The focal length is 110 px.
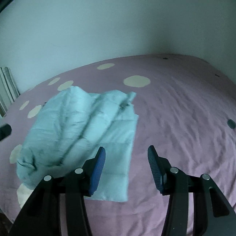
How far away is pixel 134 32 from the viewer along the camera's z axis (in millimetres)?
553

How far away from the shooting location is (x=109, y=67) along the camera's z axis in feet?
1.877

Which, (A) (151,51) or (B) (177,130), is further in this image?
(A) (151,51)

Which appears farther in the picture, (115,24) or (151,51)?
(151,51)

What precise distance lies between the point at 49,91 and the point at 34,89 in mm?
312

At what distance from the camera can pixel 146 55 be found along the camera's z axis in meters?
0.642

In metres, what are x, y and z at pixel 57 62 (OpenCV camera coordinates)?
(-0.452, -0.407, 0.673)

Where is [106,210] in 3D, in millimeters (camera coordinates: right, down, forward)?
(-24, 161, 148)

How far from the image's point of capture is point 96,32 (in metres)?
0.551

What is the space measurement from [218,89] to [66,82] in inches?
29.39

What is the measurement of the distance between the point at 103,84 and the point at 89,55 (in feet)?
1.250

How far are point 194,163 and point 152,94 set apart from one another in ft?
0.787

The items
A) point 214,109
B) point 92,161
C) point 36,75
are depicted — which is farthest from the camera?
point 36,75

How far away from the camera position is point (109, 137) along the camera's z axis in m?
0.190

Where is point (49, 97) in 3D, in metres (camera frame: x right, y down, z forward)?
(-0.355, -0.107, 0.496)

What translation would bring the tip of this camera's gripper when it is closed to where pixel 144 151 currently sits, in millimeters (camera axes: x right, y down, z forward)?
(43, 28, 89)

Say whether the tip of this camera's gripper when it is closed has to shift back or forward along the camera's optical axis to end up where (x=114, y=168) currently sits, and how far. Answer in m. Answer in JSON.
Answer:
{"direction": "forward", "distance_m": 0.027}

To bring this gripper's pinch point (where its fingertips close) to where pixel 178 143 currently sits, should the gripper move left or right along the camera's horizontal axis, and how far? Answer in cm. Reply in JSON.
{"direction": "right", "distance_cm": 11.7}

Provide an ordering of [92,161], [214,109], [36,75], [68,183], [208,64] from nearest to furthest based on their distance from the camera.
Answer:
1. [68,183]
2. [92,161]
3. [214,109]
4. [208,64]
5. [36,75]

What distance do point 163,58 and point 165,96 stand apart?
404 mm

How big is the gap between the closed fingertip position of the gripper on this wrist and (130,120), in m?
0.088

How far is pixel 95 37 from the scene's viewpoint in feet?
1.882

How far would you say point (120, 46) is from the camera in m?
0.620

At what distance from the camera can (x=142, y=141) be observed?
0.234m

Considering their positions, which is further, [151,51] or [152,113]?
[151,51]

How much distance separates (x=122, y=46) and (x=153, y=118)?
0.584 meters

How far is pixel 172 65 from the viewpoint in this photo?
491 mm
